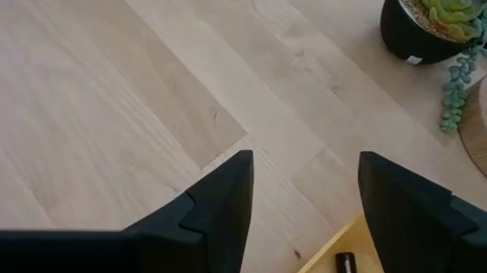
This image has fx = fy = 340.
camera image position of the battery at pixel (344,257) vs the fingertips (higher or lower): Lower.
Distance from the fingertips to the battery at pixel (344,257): 0.155 m.
